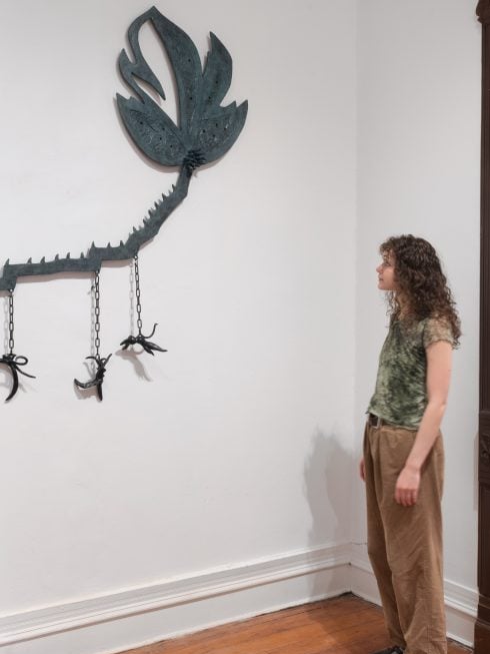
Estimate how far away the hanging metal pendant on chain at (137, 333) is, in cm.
286.9
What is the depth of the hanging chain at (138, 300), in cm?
287.5
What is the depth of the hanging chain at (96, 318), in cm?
279.1
